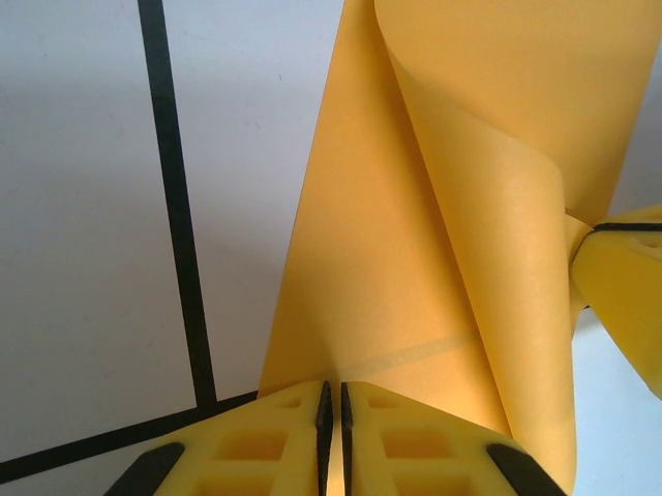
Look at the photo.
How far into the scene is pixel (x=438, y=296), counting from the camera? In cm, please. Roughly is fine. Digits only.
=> 10
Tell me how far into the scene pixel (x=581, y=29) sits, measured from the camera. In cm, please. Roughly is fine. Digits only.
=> 11
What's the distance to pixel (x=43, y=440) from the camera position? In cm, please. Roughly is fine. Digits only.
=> 7
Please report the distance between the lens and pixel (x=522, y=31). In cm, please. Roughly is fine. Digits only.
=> 10
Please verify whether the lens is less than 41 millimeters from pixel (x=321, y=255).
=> No
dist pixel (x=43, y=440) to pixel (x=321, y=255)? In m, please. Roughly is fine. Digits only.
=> 0.06
